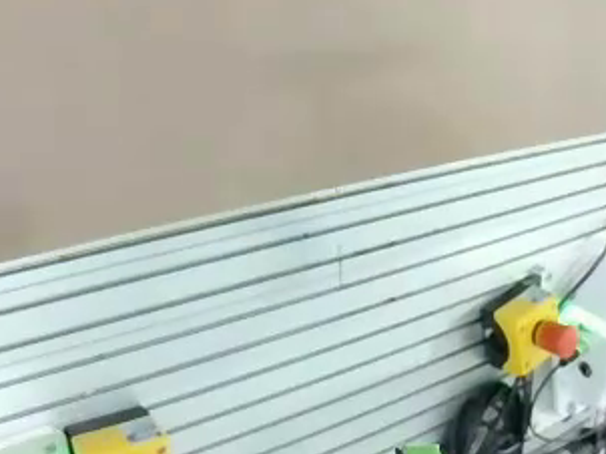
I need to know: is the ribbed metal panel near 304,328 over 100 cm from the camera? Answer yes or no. no
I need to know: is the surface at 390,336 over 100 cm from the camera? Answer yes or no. no
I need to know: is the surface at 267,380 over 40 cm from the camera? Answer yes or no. yes
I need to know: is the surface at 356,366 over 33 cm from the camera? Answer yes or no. yes
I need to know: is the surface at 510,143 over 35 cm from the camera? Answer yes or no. yes
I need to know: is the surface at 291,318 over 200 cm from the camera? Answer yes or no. no
